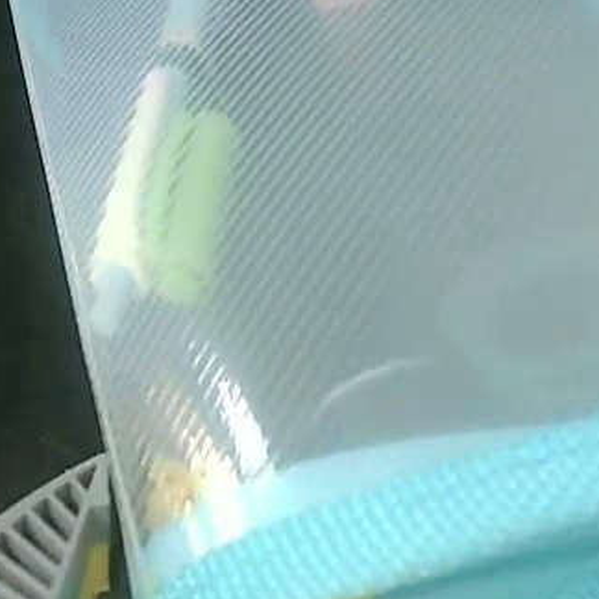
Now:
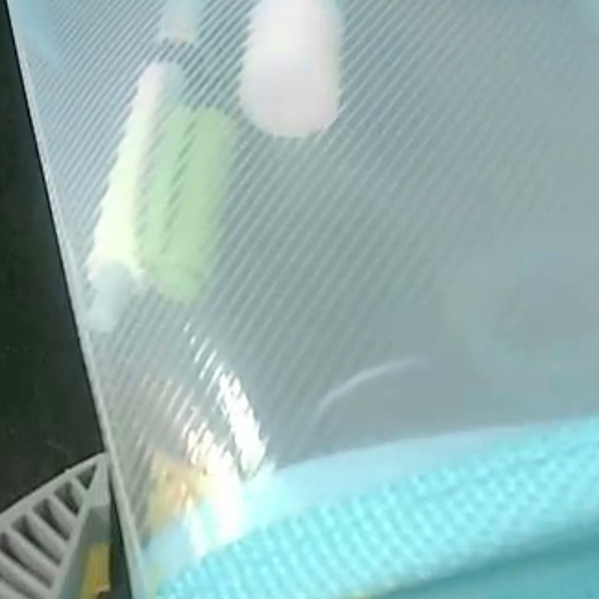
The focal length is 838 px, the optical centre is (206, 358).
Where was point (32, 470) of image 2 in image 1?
[32, 471]
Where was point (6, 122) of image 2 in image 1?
[8, 126]
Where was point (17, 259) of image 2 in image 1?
[19, 262]
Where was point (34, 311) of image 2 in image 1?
[35, 314]
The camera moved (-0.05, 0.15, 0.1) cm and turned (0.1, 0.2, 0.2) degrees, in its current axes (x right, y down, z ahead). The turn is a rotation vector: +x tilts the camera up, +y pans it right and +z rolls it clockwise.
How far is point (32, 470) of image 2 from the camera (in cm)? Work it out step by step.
In image 1: (32, 471)
Lens distortion: small
Without the rotation = (32, 471) rotated by (-0.1, -0.2, -0.2) degrees = (29, 473)
Disparity in x = 29 - 32 = -3 px, too small to triangulate
Depth by eye: about 24.6 cm
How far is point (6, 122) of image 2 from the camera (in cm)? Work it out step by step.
In image 1: (8, 126)
Lens distortion: small
Without the rotation = (8, 126) rotated by (-0.1, -0.2, -0.2) degrees = (4, 128)
Disparity in y = 128 - 122 = 6 px, too small to triangulate
Depth by eye: about 23.7 cm
